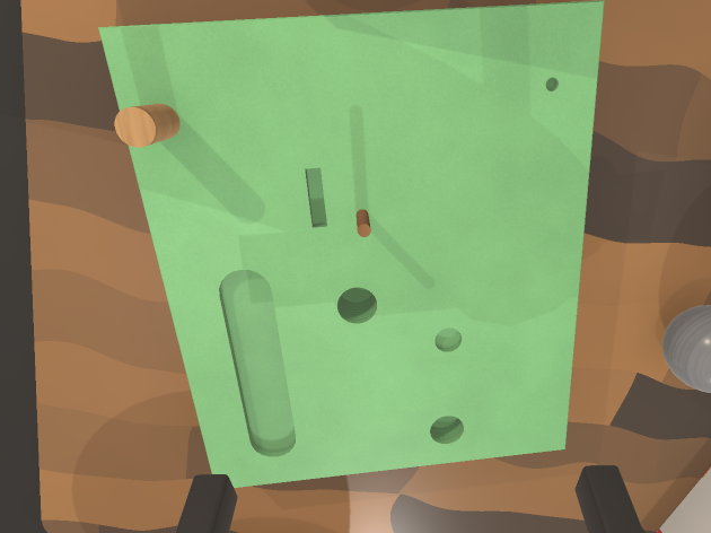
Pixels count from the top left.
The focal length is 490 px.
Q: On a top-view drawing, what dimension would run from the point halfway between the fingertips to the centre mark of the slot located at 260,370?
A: About 2.1 inches
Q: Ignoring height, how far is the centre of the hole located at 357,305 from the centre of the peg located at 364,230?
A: About 1.5 inches
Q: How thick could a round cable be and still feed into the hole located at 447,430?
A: About 0.6 inches
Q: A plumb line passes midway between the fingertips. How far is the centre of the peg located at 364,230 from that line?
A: About 1.8 inches
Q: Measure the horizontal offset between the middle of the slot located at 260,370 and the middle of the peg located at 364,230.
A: About 3.1 inches
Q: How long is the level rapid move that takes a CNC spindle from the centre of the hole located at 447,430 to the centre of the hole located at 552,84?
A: About 5.9 inches
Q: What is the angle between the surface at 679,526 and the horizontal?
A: About 90 deg
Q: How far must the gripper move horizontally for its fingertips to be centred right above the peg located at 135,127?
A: About 4.2 inches
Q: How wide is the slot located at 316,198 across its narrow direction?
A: About 0.2 inches
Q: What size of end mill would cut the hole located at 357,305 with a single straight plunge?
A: About 0.6 inches
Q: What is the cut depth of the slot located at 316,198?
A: About 0.2 inches
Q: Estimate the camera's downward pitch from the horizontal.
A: About 69 deg
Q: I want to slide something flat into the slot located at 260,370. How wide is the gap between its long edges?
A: About 0.8 inches
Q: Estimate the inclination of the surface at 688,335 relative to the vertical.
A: About 12 deg
